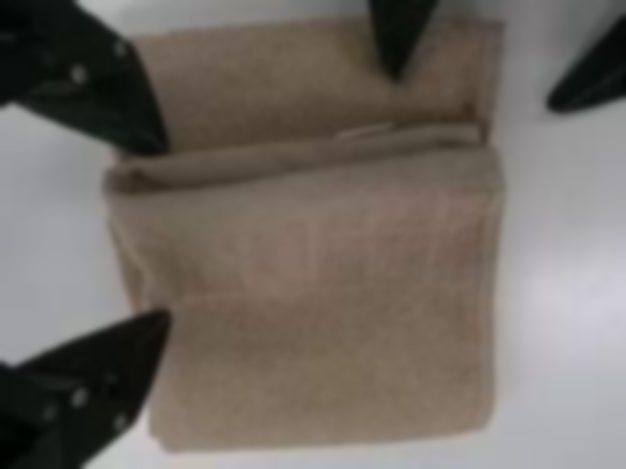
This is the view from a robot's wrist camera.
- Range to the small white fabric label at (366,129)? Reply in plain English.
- 206 millimeters.
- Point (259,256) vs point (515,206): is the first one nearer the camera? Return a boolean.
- True
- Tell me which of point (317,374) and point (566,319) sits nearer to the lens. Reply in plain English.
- Going with point (317,374).
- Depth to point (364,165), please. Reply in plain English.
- The depth is 192 millimeters.
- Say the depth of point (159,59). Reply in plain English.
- I'd say 201 millimeters.
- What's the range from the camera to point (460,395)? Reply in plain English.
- I'd estimate 216 millimeters.
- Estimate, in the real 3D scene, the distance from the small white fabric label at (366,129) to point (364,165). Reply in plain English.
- About 24 millimeters, straight-line.
